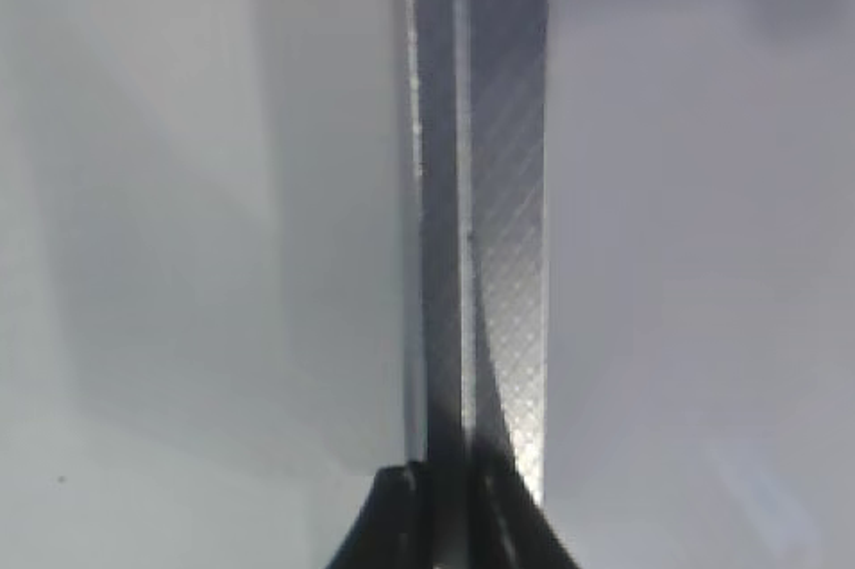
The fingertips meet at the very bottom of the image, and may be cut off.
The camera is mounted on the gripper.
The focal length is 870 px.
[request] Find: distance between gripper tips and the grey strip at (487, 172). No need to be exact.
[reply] I estimate 5 cm.
